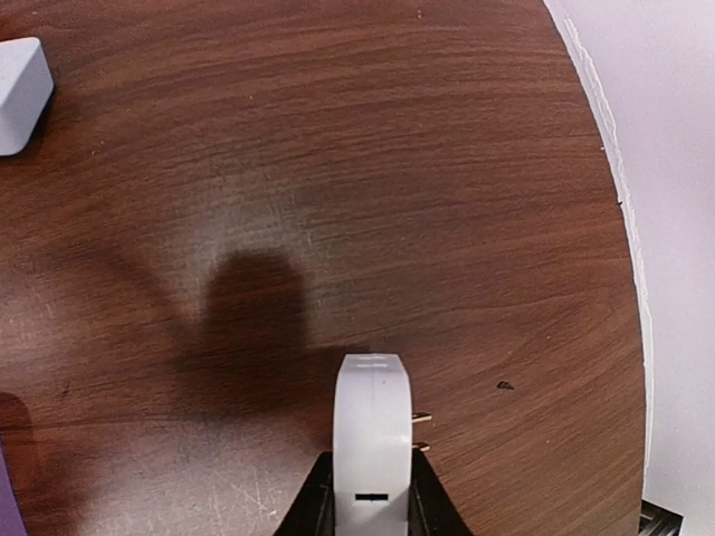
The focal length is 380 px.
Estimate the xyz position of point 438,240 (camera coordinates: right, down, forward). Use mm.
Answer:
(32, -11, 161)

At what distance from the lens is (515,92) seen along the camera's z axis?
182 millimetres

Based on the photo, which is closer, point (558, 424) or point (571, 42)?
point (558, 424)

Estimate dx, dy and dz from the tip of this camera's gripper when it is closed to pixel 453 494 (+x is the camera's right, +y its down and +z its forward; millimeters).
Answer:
(41, 55, 63)

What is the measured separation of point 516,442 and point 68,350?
8.16 inches

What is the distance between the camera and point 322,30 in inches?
5.98

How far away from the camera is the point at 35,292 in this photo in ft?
0.363

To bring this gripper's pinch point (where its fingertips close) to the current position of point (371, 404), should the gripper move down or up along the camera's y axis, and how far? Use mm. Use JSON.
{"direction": "up", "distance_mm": 25}

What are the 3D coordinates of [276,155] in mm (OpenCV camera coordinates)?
(-34, -43, 143)

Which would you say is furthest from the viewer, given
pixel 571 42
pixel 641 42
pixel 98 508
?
pixel 571 42

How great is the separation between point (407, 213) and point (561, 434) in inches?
5.87

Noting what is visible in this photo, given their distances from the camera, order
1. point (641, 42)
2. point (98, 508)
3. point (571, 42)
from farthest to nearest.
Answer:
point (571, 42)
point (641, 42)
point (98, 508)

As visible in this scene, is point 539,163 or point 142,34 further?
point 539,163

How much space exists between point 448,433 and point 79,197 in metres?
0.185

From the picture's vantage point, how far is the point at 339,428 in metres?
0.074

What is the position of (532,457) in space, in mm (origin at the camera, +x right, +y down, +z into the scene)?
(90, 102, 170)

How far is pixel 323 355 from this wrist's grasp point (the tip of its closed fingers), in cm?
5.7

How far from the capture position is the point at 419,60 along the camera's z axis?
16.5 centimetres

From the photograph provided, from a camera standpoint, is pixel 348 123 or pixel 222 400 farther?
pixel 348 123

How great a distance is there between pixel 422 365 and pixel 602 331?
121 millimetres

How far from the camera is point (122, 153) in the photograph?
0.125 meters

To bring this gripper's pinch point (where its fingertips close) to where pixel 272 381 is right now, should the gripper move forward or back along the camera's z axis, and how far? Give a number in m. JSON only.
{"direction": "forward", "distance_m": 0.045}

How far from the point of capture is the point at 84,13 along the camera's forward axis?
118 millimetres

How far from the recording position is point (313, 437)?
0.139 m

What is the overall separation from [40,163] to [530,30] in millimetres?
273

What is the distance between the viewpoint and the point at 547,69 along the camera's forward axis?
191 millimetres

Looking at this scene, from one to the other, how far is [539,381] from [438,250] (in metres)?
0.088
